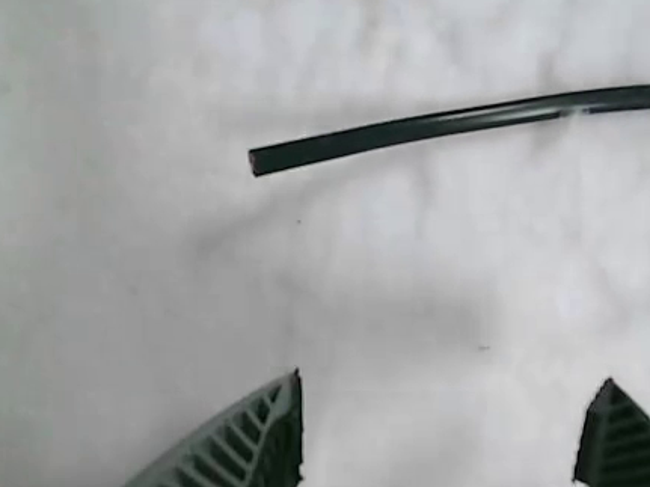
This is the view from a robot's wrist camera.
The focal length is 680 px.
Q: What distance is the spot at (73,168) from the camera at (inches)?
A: 6.7 inches
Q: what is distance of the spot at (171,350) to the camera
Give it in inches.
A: 6.4 inches
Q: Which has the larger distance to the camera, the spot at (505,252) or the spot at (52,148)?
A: the spot at (52,148)
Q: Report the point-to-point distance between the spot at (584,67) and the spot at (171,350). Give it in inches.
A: 4.4 inches
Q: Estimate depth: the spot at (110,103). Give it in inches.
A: 6.6 inches
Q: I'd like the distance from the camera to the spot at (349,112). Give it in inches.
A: 6.1 inches
